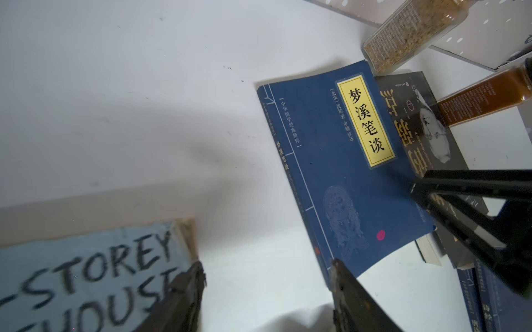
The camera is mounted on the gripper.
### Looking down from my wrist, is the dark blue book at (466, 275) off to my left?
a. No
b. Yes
a

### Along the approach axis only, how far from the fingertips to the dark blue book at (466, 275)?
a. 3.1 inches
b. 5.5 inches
a

